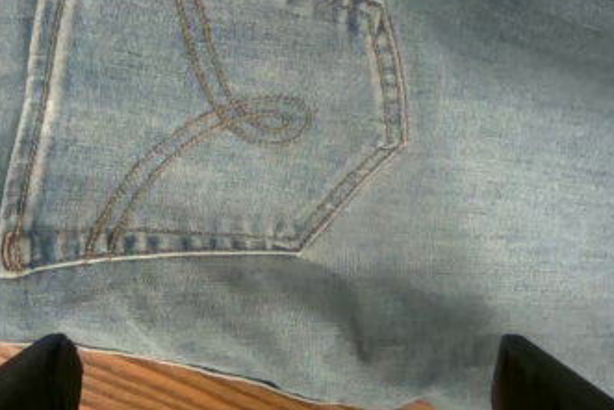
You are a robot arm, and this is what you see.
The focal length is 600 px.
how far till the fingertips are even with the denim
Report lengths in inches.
About 6.2 inches, forward only.
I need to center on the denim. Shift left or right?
Confirmed: left.
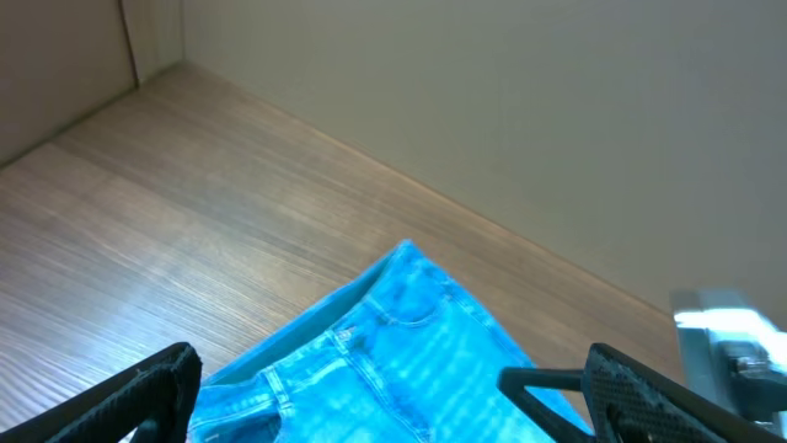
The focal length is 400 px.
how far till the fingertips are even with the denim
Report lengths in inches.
About 11.9 inches, forward only.
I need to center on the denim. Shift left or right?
Confirmed: left.
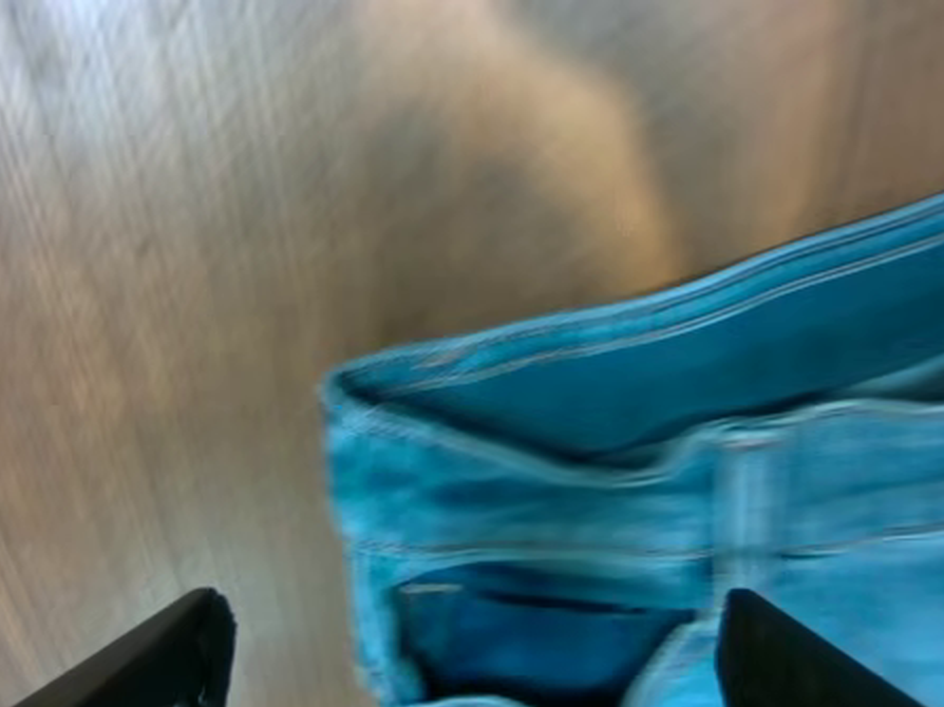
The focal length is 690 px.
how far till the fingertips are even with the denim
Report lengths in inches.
About 2.8 inches, forward only.
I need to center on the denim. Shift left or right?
Confirmed: right.
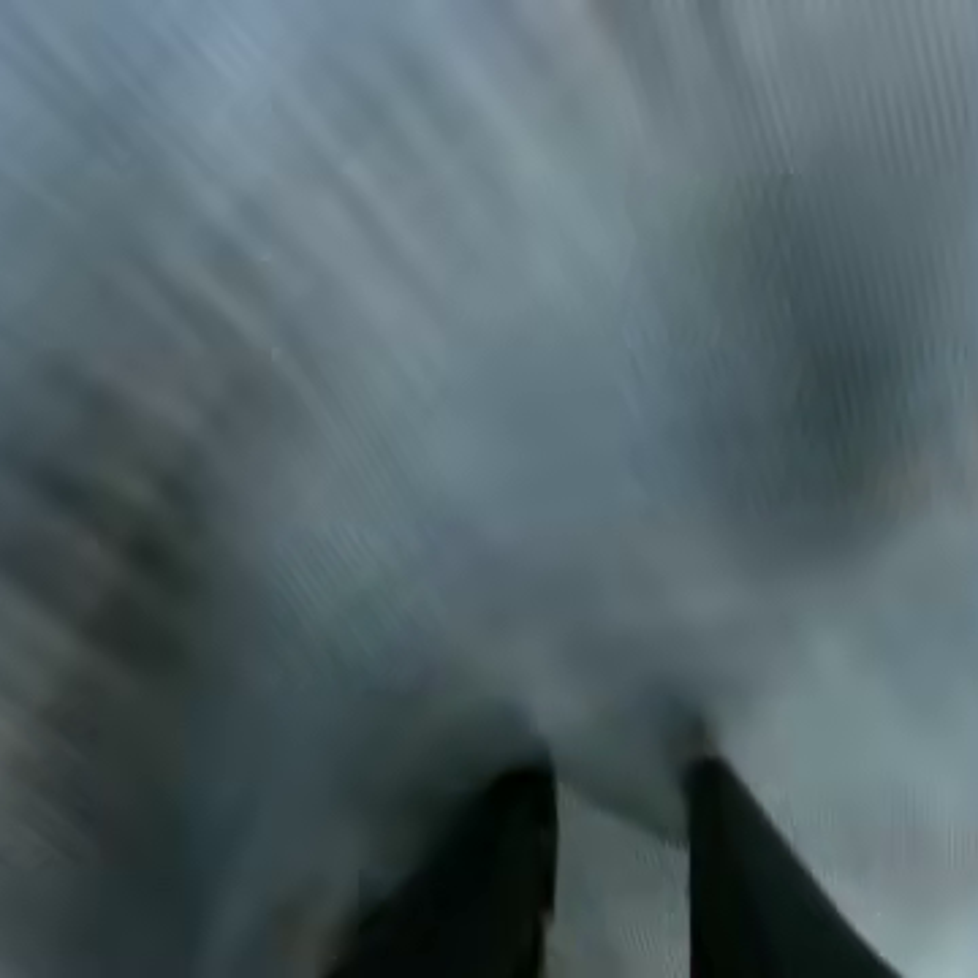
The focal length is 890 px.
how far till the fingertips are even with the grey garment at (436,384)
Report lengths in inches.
About 0.4 inches, forward only.
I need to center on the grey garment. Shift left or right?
Confirmed: left.
